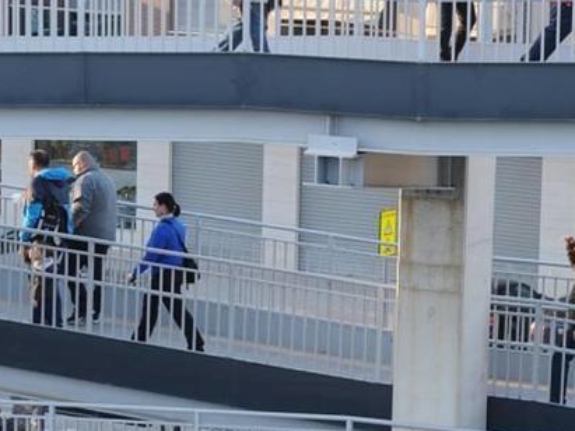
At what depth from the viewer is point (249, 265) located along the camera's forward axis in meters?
18.4

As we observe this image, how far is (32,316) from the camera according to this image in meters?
18.5

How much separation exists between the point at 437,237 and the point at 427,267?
0.30 metres

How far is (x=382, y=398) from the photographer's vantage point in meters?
18.9

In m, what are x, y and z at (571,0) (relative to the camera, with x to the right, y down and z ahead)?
(2.07, -1.57, 15.43)

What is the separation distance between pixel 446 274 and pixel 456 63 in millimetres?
3775

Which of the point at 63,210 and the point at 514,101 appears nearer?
the point at 514,101

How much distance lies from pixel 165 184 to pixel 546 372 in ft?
70.7

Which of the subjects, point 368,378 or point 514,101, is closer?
point 514,101

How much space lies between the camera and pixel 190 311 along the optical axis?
18.4m

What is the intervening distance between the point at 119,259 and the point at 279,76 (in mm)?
3030

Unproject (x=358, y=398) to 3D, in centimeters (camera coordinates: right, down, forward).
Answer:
(63, 162, 1874)

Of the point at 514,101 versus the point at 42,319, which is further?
the point at 42,319

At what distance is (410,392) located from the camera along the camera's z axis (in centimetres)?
1893

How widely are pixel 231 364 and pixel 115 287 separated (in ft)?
3.95

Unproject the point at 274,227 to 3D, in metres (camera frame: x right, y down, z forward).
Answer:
(-0.13, 0.12, 21.63)

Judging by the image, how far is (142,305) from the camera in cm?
1840

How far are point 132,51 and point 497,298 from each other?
14.4ft

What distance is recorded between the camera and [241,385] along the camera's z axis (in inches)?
722

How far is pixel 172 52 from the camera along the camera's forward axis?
1640 centimetres

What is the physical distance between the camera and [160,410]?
17.5 m
